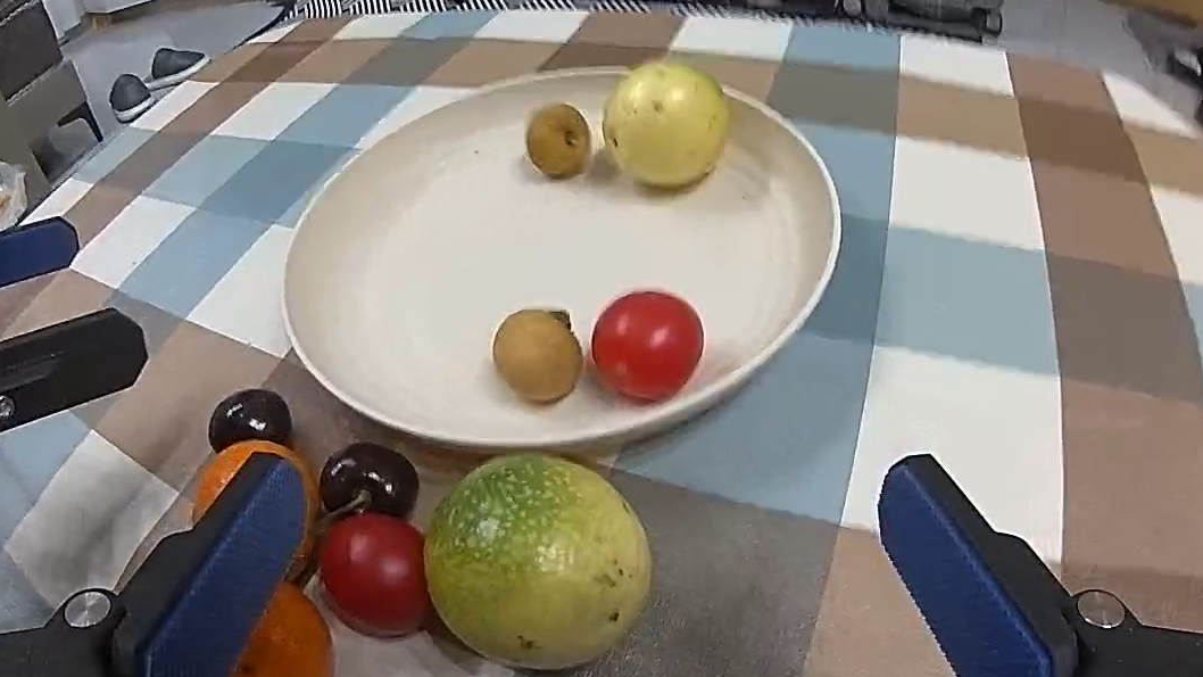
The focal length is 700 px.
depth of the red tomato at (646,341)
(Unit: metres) 0.223 m
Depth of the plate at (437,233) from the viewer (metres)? 0.327 m
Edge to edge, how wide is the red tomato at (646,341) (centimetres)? 3.6 cm
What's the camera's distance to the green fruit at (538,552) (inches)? 6.0 in
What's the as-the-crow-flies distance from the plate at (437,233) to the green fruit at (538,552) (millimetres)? 202 mm
